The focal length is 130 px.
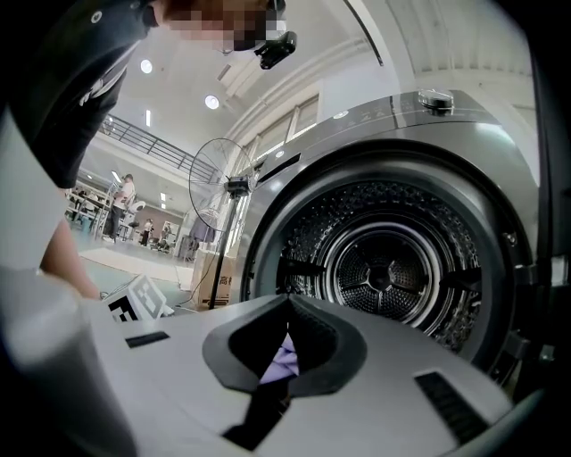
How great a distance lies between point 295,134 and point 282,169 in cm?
284.9

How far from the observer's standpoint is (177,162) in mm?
3374

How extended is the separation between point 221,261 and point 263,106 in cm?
423.3

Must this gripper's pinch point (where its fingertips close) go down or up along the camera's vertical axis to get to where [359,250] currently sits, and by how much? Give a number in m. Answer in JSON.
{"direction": "down", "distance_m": 0.051}

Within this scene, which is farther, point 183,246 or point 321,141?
point 183,246

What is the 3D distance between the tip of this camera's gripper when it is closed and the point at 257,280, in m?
0.200

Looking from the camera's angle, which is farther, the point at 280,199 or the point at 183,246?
the point at 183,246

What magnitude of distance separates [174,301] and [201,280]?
0.995 feet

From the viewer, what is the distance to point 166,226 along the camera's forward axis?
12.850 ft

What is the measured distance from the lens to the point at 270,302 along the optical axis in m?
0.088

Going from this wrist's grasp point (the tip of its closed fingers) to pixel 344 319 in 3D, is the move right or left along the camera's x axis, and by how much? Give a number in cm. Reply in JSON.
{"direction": "right", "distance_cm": 3.9}

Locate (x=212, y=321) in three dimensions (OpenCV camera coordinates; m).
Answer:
(-0.040, 0.051, 0.058)

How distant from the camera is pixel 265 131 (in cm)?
364.9

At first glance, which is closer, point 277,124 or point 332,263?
point 332,263

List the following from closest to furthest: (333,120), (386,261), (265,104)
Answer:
(333,120) → (386,261) → (265,104)

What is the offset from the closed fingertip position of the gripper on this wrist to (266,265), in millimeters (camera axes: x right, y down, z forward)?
(-41, 31, 185)

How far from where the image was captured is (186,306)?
81.1 centimetres

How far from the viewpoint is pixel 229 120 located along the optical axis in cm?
375.8

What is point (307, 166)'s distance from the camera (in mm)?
244

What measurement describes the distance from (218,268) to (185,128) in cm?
518.9

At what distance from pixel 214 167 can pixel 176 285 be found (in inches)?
156.54

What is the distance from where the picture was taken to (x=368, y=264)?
1.738ft

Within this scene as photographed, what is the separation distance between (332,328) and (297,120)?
3.734 m

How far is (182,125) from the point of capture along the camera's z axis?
3146 millimetres

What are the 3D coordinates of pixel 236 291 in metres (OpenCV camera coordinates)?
(-0.124, 0.155, 0.299)

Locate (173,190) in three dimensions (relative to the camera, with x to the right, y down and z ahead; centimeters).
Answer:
(-394.0, -128.2, 374.3)

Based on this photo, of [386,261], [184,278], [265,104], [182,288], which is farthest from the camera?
[265,104]
